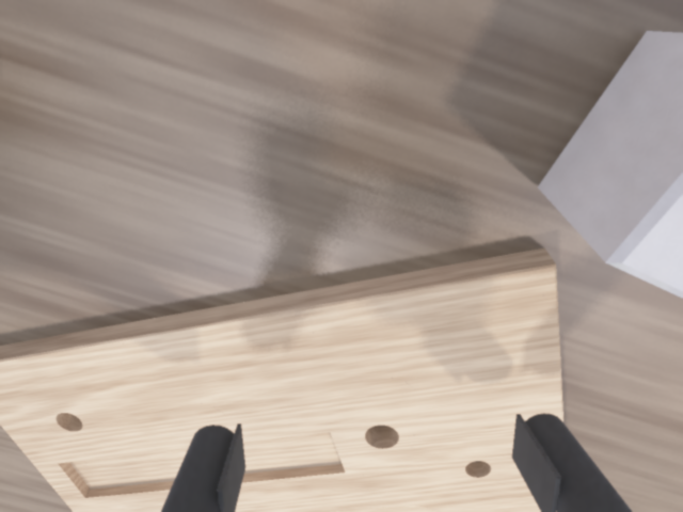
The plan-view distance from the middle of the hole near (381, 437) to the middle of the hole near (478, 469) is 0.03 metres.
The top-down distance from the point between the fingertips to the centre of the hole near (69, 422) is 0.11 metres.
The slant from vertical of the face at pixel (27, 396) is 90 degrees.
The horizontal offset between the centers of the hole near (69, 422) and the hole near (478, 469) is 0.14 metres.
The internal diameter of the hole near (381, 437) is 0.01 metres.
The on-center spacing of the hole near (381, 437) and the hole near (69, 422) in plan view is 0.10 metres.
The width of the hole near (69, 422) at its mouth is 0.01 metres.
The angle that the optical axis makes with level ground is 62 degrees.
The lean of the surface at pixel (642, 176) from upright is 0 degrees.
